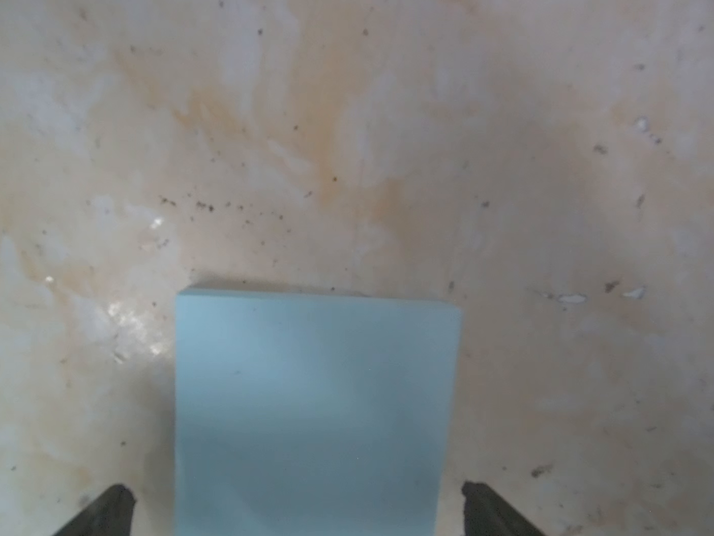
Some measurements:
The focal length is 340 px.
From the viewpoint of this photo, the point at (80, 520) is 6.5 cm away.
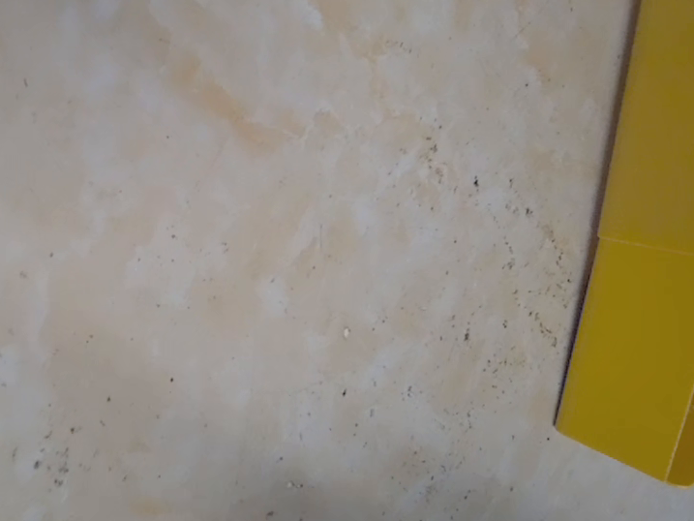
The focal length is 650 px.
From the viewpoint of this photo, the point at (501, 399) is 39.6 cm away.
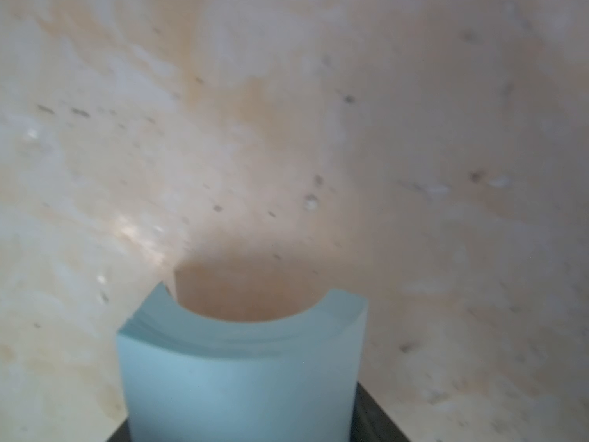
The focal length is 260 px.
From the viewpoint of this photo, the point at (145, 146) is 7.5 cm away.
